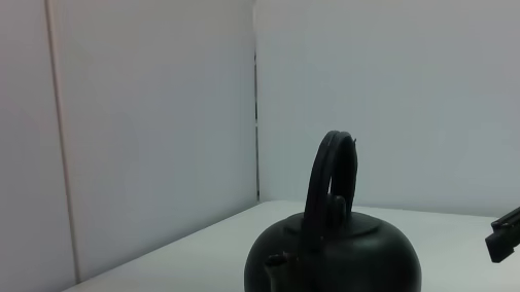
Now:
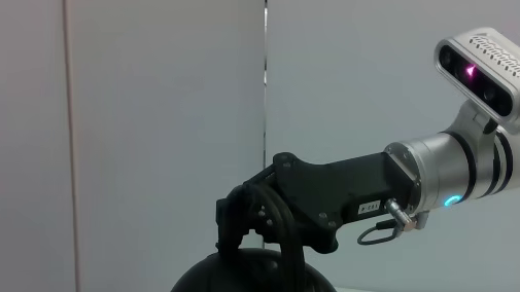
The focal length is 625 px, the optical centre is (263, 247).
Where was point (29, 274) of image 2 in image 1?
[19, 194]
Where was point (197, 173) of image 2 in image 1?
[186, 89]
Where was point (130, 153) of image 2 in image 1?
[114, 68]
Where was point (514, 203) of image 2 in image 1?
[512, 109]
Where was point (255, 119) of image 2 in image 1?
[244, 31]
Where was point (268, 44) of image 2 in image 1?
out of view
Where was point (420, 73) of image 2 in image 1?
out of view
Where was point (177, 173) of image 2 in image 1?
[165, 89]
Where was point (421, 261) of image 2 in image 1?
[418, 174]
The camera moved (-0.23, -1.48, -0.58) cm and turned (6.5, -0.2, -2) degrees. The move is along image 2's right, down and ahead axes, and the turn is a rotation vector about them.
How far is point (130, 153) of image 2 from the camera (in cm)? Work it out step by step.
Match in image 1: (114, 68)
Lens distortion: small
With the camera's turn undone = (114, 68) rotated by (-6.5, 0.2, 2) degrees = (125, 138)
Disparity in y = 138 − 153 = -15 px
Pixels from centre = 138 − 247 = -109 px
Depth = (focal length × move down − pixels from centre × move ahead) / disparity = (625 × (-1.48) − (-109) × (-0.58)) / (-15) = (-925 − 63.22) / (-15) = -988.22 / (-15) = 65.9 cm
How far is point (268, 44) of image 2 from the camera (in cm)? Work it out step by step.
Match in image 1: out of view, so can't triangulate
Depth ≈ 92.4 cm
